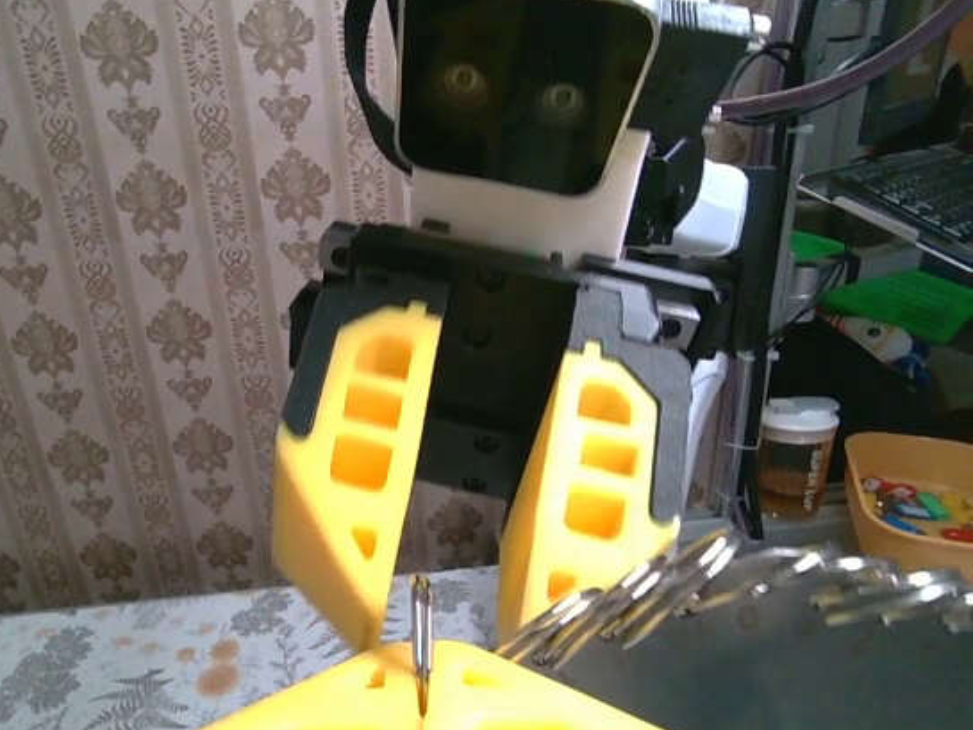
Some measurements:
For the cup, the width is 8 cm.
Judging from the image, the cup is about 15 cm long.
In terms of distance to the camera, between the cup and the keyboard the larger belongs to the cup.
